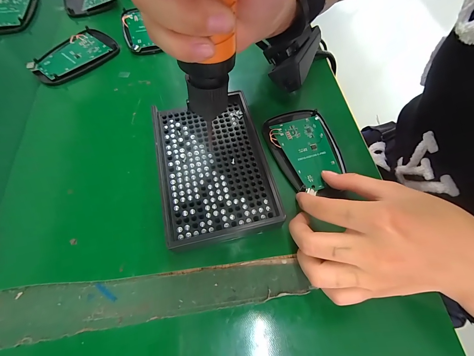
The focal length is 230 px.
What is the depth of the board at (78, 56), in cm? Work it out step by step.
Edges: (39, 79), (109, 36)
True size ≈ 10.0 cm
Apparent size = sqrt((109 - 39)^2 + (79 - 36)^2) = 82 px
Depth = focal length * true size / apparent size = 230 * 10.0 / 82 = 28.0 cm
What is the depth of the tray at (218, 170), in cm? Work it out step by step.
Edges: (231, 92), (256, 232)
True size ≈ 12.6 cm
Apparent size = sqrt((256 - 231)^2 + (232 - 92)^2) = 142 px
Depth = focal length * true size / apparent size = 230 * 12.6 / 142 = 20.4 cm
